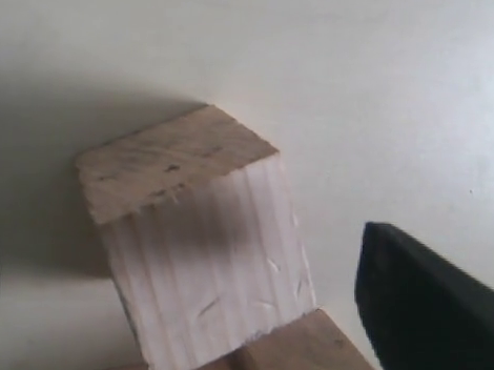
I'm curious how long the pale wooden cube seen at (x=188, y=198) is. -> around 6.8 cm
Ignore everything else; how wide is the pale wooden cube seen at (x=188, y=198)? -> around 4.8 cm
